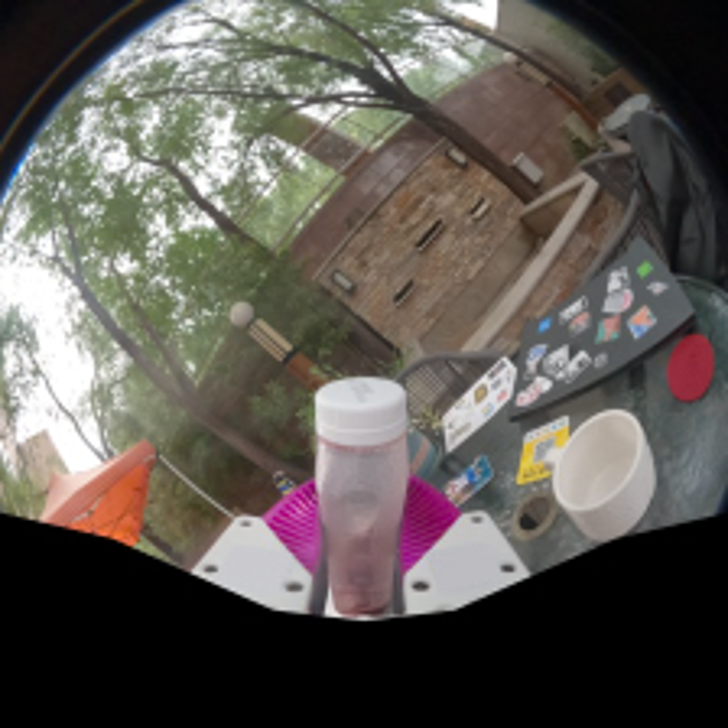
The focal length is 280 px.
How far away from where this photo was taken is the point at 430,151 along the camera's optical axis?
275.0 centimetres

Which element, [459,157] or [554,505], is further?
[459,157]

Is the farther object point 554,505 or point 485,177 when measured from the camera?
point 485,177

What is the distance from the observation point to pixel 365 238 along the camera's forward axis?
305.0 cm

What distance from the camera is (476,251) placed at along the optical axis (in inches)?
118.72

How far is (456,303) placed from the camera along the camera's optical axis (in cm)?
313.8

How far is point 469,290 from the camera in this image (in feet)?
10.152

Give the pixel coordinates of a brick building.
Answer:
(440, 222)

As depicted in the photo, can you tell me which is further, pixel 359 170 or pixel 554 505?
pixel 359 170

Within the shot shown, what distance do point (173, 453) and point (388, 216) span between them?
12.541 ft

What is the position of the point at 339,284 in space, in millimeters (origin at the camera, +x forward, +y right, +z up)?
(3160, -300, 893)

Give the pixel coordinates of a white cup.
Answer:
(606, 476)

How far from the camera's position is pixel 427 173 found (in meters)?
2.841

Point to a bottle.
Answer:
(362,489)

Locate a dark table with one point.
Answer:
(684,440)

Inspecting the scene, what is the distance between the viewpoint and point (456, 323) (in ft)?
10.419

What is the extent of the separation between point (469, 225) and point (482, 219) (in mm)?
206

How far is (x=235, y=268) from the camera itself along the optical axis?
103.54 inches

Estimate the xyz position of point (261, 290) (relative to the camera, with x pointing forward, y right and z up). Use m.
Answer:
(2.714, -1.067, 0.733)

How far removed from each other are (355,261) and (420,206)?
40.93 inches

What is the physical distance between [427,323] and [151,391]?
3.395m
